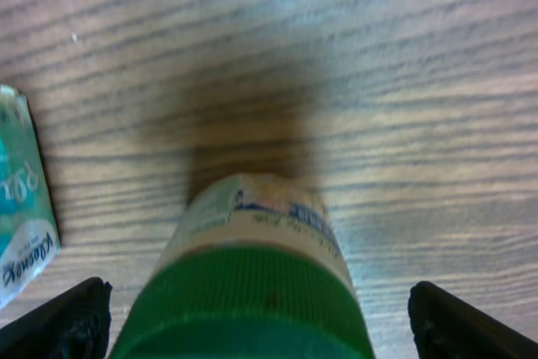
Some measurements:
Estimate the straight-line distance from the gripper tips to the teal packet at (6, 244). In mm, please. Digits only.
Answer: 93
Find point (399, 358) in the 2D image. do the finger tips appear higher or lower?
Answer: higher
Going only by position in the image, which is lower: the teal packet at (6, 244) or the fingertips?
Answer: the fingertips
